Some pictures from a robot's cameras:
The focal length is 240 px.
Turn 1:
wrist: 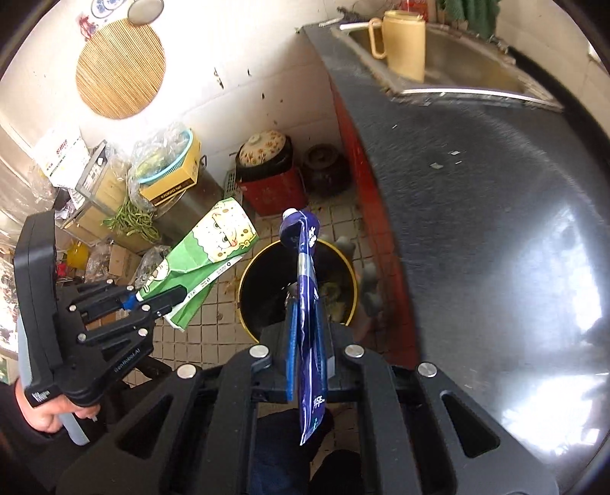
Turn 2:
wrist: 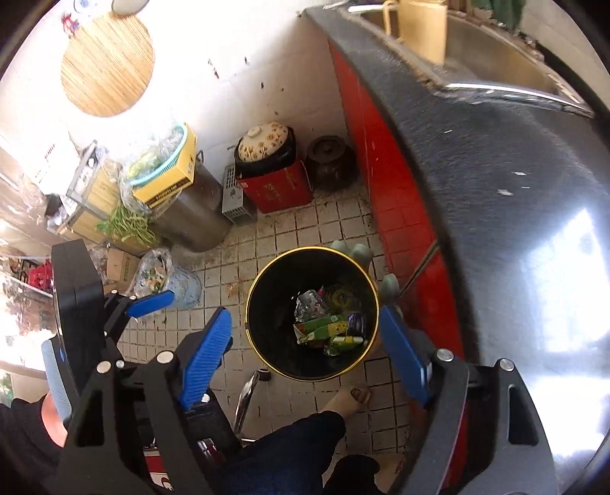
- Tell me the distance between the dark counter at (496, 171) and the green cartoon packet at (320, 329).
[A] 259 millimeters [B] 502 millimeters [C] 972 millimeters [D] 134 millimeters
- [B]
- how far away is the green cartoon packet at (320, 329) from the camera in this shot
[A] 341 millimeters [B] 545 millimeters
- [B]
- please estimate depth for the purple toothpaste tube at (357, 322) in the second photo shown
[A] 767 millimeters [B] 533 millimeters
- [B]
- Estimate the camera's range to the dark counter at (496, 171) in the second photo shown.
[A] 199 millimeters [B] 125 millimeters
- [B]
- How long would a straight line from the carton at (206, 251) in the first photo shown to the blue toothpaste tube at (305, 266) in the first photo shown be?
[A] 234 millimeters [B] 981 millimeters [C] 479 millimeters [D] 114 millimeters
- [D]
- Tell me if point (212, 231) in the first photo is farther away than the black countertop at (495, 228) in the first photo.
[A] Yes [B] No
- [A]
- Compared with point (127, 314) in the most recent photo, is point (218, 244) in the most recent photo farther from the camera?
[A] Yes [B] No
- [A]
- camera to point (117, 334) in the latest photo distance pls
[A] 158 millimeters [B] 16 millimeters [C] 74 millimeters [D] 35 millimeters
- [A]
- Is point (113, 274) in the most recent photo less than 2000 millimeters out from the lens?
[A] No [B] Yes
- [B]
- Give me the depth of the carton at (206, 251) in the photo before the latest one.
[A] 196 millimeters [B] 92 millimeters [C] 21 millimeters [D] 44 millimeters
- [A]
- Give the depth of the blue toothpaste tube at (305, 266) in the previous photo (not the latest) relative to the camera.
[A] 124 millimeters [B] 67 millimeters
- [A]
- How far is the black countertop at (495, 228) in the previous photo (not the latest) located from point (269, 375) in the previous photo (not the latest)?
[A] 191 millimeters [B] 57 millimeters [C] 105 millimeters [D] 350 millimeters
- [A]
